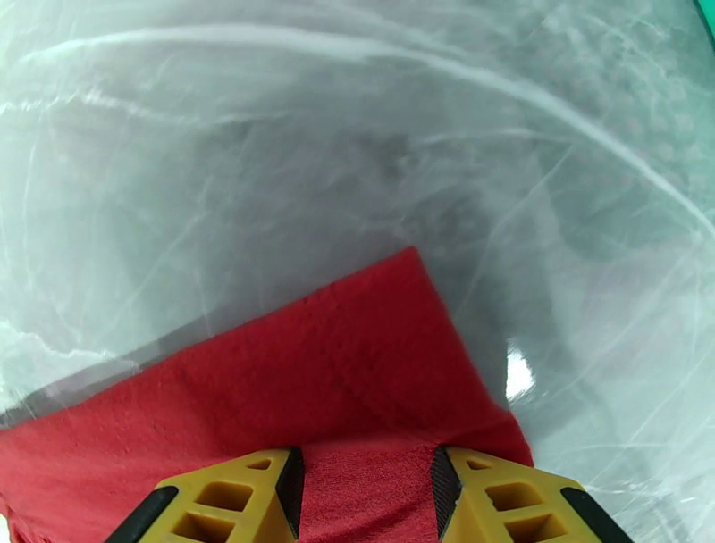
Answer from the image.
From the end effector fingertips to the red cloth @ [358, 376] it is 27 mm.
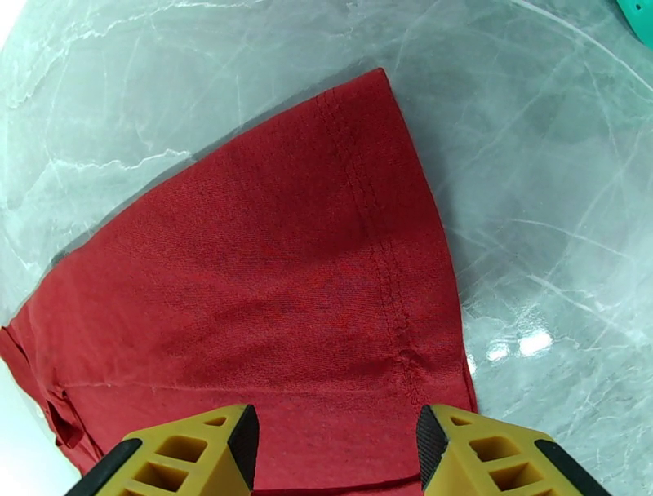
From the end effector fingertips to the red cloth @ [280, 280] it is 59 mm.
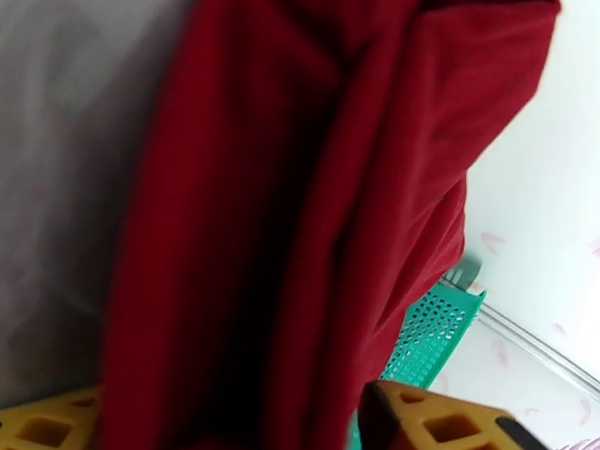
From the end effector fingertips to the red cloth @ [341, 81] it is 76 mm.
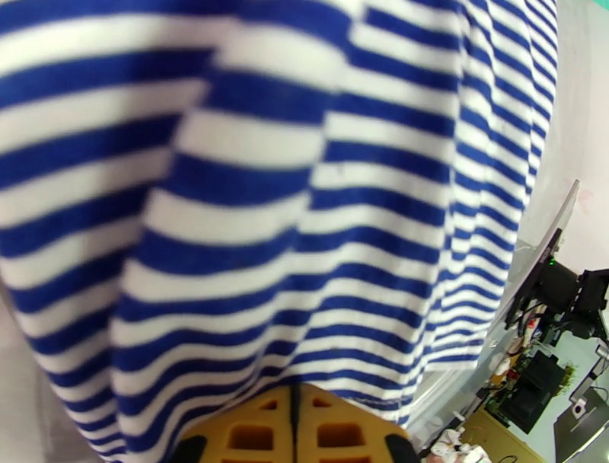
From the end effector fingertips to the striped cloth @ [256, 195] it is 71 mm.
